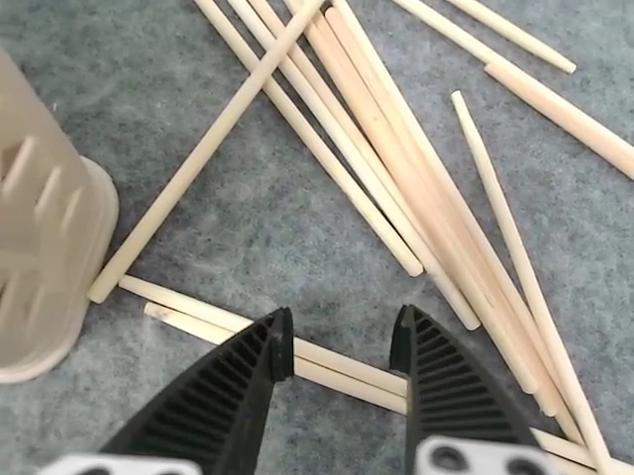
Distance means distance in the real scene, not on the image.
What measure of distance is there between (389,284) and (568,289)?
0.241ft

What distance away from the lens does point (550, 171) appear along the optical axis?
0.190 metres

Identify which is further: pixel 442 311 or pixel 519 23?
pixel 519 23

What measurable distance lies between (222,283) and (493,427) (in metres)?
0.099

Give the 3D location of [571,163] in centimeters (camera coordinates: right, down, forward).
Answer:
(10.5, -3.2, 19.3)

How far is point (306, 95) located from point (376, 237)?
0.060 metres

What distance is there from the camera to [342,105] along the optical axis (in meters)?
0.177

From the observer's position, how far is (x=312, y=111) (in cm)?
17.2

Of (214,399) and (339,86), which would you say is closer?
(214,399)

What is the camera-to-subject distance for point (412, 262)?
163 millimetres

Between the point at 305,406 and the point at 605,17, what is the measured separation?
9.05 inches

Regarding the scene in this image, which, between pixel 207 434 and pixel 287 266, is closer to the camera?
pixel 207 434

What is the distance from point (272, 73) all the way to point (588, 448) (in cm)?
17.9

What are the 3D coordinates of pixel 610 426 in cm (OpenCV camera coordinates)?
(10.6, 7.1, 16.8)

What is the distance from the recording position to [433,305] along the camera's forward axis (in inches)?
6.51

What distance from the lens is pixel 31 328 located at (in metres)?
0.118

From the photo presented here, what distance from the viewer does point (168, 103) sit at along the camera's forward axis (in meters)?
0.166

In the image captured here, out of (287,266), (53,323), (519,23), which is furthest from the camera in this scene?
(519,23)

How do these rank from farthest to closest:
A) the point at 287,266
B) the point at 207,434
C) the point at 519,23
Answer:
1. the point at 519,23
2. the point at 287,266
3. the point at 207,434

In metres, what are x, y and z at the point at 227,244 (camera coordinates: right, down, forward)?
(-0.035, 0.002, 0.156)

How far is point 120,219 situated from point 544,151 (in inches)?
6.73

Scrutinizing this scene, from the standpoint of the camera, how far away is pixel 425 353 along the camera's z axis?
0.343ft

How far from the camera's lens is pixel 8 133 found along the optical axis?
0.087 metres
